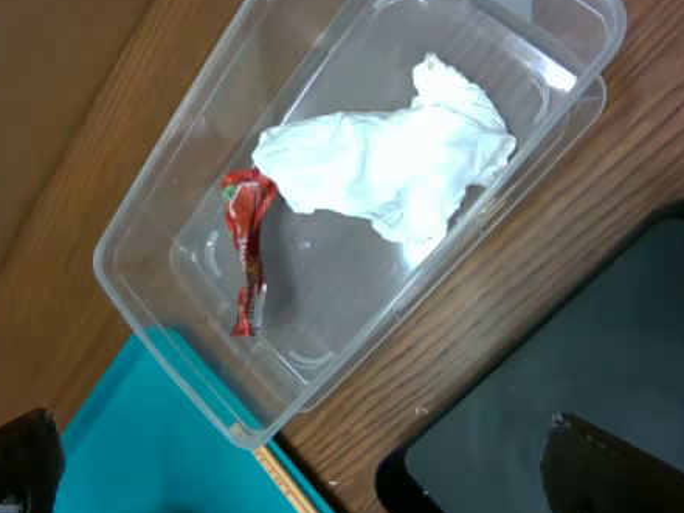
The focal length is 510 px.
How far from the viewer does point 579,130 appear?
1.088 ft

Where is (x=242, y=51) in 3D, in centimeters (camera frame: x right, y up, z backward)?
(-6.4, 13.0, -31.5)

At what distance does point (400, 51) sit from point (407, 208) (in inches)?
4.67

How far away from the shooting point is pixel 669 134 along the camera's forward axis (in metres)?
0.32

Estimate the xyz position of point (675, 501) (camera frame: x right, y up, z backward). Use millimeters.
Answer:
(42, -31, -67)

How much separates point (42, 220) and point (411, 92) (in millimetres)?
415

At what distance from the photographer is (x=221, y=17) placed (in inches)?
16.83

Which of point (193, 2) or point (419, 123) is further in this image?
point (193, 2)

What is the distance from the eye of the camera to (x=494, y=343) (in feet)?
1.17

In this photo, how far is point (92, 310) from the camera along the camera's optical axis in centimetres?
50.0

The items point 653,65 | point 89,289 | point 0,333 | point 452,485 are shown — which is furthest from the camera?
point 0,333

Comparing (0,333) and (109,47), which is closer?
(109,47)

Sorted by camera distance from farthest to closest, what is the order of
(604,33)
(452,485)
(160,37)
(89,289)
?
(89,289)
(160,37)
(452,485)
(604,33)

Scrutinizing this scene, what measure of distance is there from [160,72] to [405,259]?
288mm

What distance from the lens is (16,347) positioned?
1.796ft

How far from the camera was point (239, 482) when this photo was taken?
1.431 ft

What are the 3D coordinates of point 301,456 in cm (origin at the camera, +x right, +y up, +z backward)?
(-3.4, -16.6, -41.6)

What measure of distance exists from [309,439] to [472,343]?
0.16m

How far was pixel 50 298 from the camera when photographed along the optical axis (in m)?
0.52

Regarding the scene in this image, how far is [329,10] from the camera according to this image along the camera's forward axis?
0.37 m

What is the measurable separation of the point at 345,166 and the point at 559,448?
0.925 ft

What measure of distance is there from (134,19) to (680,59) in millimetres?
435
